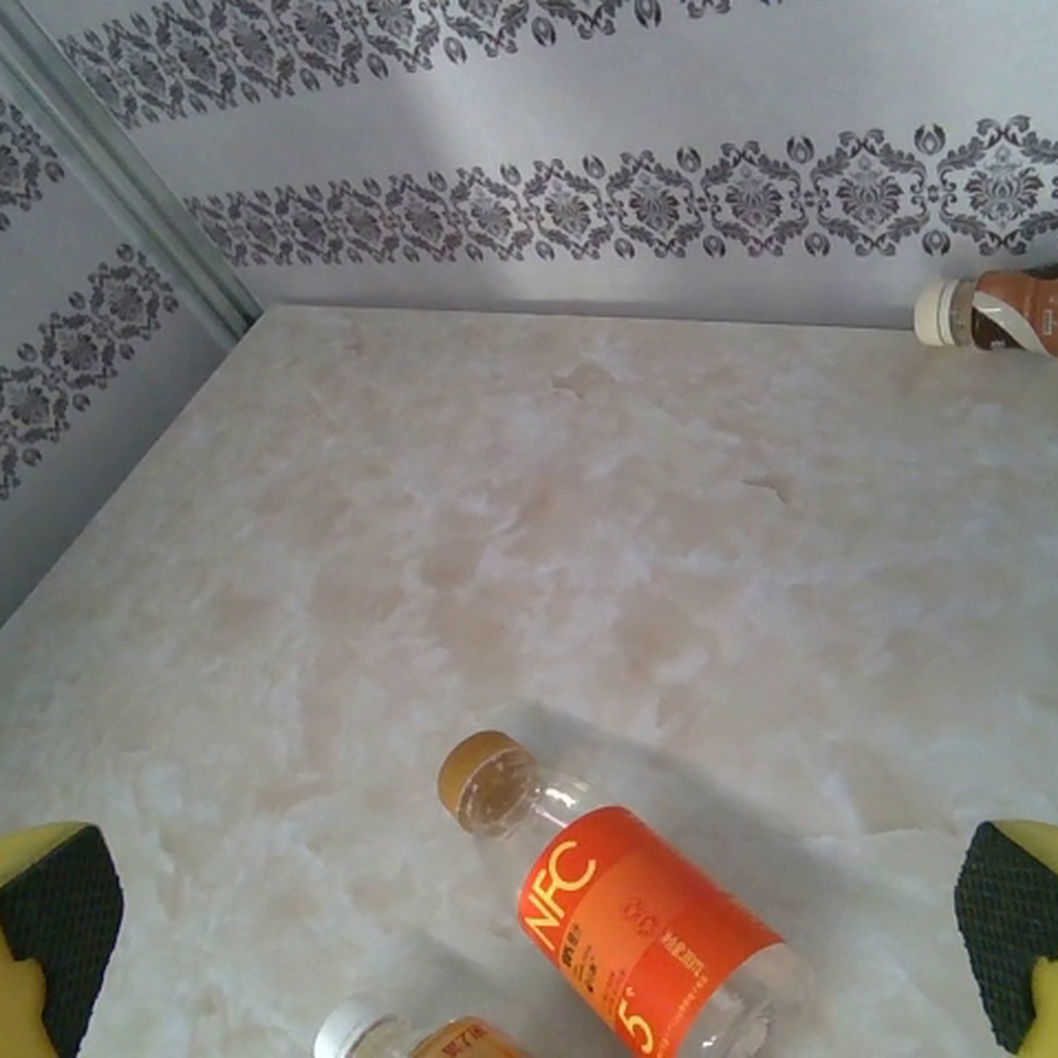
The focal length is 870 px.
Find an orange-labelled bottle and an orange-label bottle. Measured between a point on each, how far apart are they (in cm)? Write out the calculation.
Orange-labelled bottle: at (671, 959), depth ≈ 26.0 cm
Orange-label bottle: at (635, 926), depth ≈ 27.1 cm
Difference in the image plane ≈ 1.1 cm
Depth difference = 27.1 − 26.0 = 1.1 cm
Distance = √(difference in the image plane² + depth difference²) = √(1.1² + 1.1²) = 1.6 cm
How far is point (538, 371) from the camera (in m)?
0.558
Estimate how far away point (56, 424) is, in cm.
70.1
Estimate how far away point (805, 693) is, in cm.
36.0
